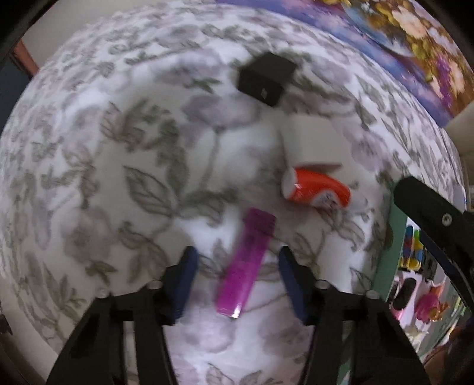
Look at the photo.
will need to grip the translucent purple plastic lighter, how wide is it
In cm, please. 2 cm
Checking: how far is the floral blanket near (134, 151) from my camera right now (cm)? 13 cm
